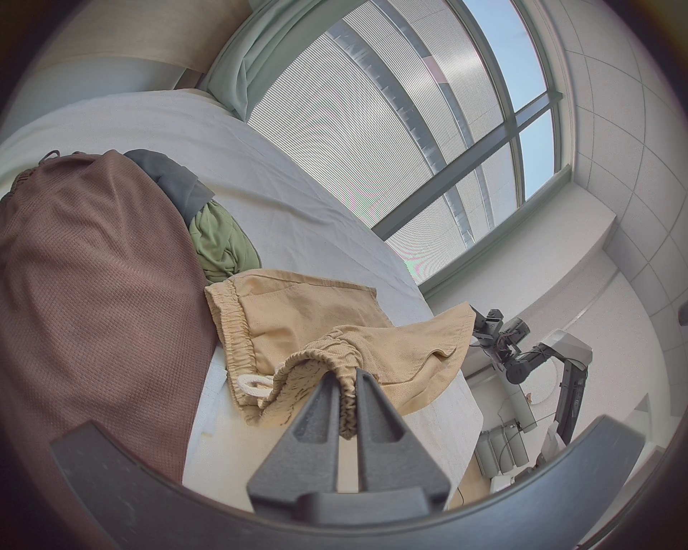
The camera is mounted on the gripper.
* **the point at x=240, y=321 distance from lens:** 6.9 inches
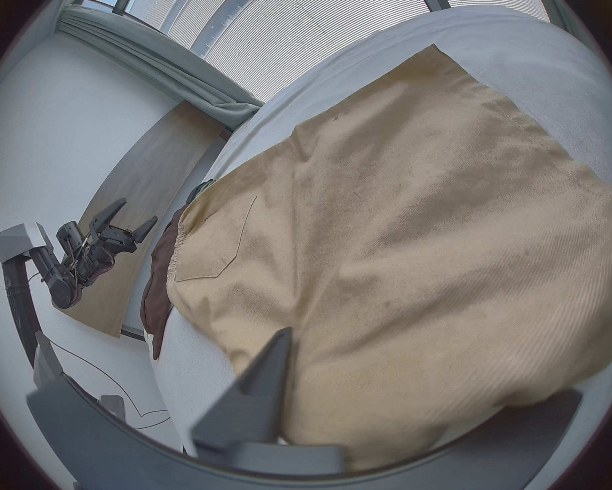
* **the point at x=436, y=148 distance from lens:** 3.3 inches
